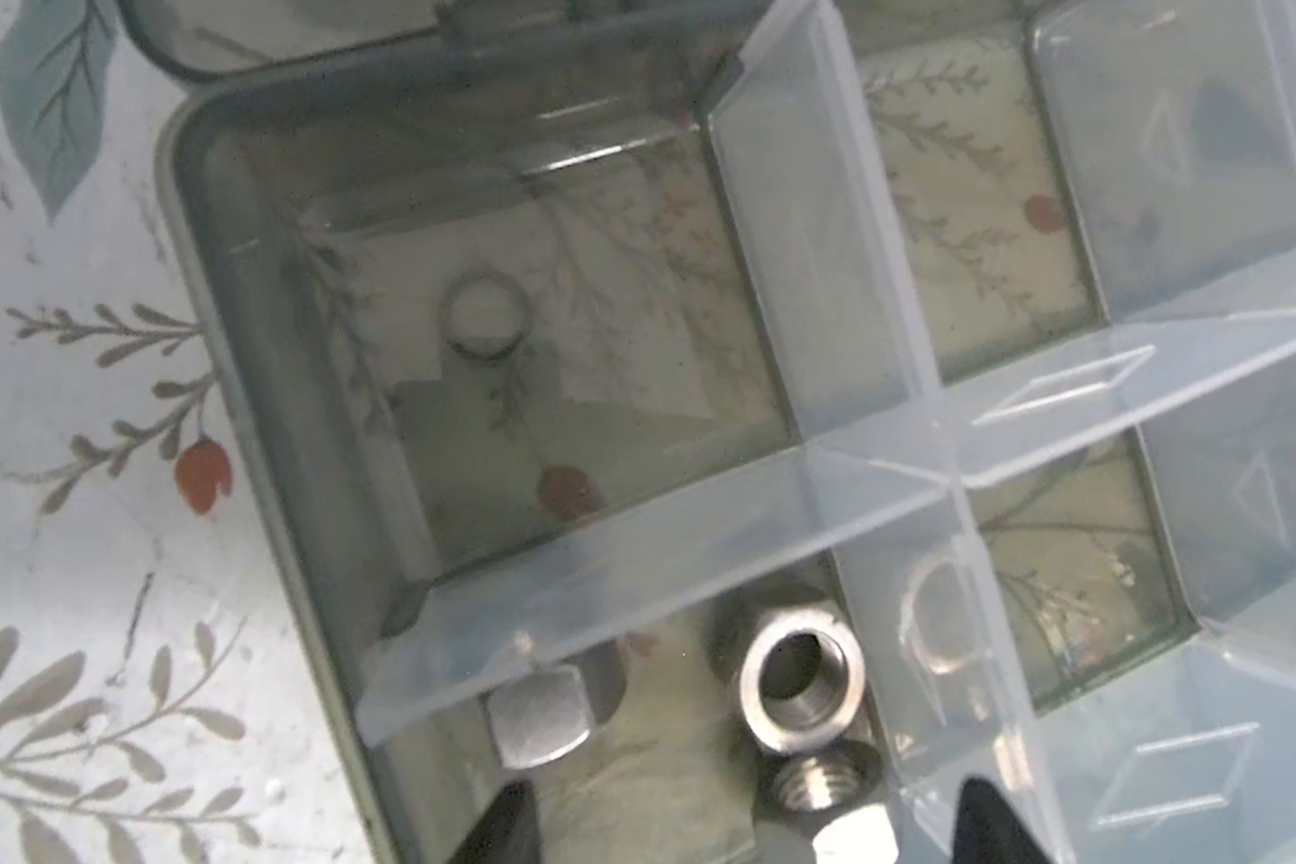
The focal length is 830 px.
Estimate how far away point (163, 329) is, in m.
0.129
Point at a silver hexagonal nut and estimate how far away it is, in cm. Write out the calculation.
Location: (820, 815)
Edge pixels: (755, 834), (889, 809)
Size in pixels = √((889 - 755)² + (834 - 809)²) = 136 px
Actual size ≈ 2.3 cm
Depth = focal length · actual size / size in pixels = 830 · 2.3 / 136 = 14.0 cm
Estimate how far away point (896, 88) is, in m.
0.165
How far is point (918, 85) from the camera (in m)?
0.166
